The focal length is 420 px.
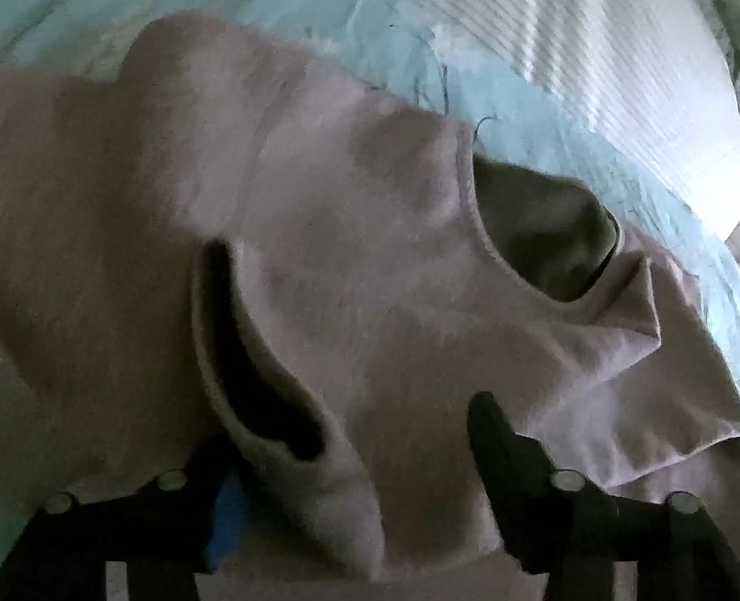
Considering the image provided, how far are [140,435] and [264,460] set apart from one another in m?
0.040

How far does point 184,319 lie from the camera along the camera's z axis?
0.102m

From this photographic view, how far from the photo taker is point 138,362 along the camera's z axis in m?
0.097

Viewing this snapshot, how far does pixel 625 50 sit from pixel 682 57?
104 millimetres

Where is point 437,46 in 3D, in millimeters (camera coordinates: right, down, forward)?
(52, -196, 279)

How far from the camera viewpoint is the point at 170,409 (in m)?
0.097

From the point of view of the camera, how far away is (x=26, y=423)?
0.082 meters

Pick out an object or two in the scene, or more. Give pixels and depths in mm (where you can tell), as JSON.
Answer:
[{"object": "small pale pink sweater", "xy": [353, 244]}, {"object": "light blue floral bedspread", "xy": [272, 1], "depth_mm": 207}]

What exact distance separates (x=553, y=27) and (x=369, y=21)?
29.9 centimetres

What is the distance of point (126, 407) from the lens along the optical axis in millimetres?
93

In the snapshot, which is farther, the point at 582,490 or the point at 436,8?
the point at 436,8

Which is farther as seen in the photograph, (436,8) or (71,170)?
(436,8)

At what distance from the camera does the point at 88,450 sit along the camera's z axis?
0.086 m

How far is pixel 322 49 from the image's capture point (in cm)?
21.6

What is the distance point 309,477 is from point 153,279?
0.215 ft

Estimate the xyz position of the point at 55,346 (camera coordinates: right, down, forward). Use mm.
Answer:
(-85, 13, 90)

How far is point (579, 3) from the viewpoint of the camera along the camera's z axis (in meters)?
0.358

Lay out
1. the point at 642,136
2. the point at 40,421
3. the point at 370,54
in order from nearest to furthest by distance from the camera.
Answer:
the point at 40,421 → the point at 370,54 → the point at 642,136
